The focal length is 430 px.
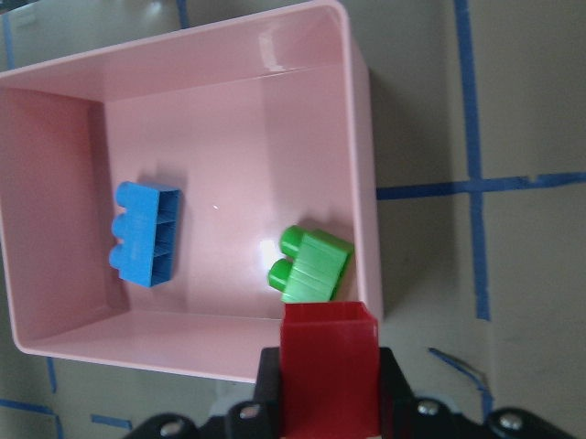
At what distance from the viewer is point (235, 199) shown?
0.397 meters

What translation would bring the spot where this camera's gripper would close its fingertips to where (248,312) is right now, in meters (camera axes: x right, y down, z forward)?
(-0.056, 0.031, 0.245)

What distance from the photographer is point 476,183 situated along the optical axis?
1.062ft

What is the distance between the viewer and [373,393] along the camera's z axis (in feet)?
0.442

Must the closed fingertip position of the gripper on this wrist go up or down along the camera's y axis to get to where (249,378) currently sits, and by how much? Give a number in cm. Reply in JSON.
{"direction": "down", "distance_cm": 5.2}

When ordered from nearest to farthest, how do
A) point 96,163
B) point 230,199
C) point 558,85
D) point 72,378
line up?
point 558,85
point 230,199
point 96,163
point 72,378

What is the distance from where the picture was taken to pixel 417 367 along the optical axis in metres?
0.354

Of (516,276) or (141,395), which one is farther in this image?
(141,395)

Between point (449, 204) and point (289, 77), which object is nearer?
point (449, 204)

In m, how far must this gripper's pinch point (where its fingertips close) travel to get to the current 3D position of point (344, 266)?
0.182

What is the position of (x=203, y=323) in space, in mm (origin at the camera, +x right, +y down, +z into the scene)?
(-86, 99, 404)

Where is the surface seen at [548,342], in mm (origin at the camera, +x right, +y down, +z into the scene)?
(189, 92, 316)

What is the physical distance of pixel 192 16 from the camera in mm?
397

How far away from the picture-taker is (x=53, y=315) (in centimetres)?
41.0

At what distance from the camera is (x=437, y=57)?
325 millimetres

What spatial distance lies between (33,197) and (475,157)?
38.8 cm

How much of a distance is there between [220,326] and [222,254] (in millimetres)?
67

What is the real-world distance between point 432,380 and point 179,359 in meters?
0.205

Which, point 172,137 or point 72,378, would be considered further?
point 72,378

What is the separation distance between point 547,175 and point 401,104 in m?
0.118

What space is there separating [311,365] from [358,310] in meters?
0.031

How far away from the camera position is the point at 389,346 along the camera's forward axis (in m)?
0.361

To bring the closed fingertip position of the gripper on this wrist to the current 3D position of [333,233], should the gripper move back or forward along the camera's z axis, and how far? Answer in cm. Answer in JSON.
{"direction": "forward", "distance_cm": 20.6}

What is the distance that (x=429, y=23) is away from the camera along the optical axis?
0.324m

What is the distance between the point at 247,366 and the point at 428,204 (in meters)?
0.186

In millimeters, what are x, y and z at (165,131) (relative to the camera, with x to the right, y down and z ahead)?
(-127, -87, 417)

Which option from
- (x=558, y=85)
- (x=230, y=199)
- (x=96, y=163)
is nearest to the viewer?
(x=558, y=85)
